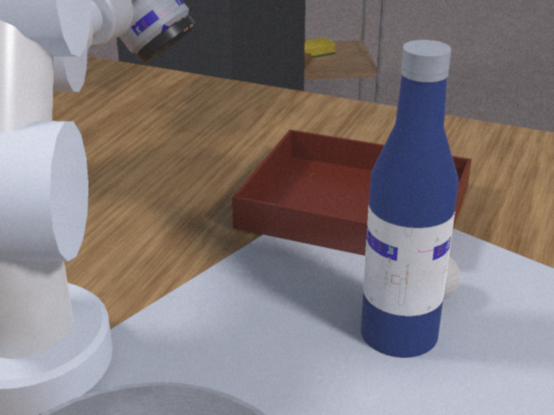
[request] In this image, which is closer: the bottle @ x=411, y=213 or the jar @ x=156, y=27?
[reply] bottle
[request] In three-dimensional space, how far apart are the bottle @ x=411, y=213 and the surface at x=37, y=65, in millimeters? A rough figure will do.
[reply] 260
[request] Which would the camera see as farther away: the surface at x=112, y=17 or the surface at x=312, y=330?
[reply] surface at x=112, y=17
